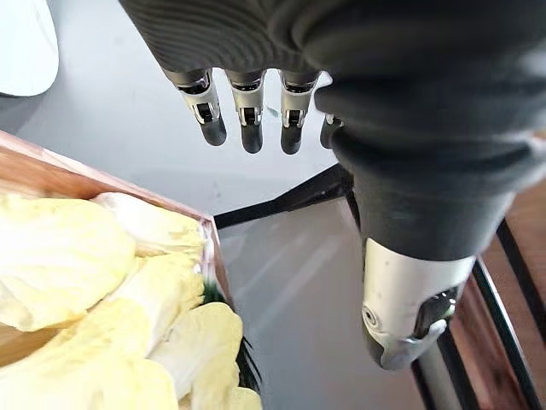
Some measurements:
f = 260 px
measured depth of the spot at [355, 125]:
2.5 inches
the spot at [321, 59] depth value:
2.4 inches
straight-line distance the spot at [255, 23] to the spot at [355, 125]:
1.5 inches
